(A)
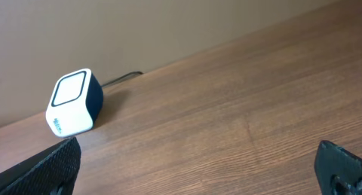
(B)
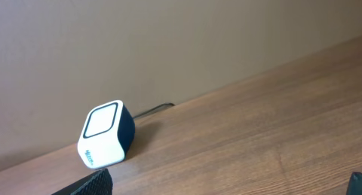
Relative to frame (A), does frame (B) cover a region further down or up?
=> up
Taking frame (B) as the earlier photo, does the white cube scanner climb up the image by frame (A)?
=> yes
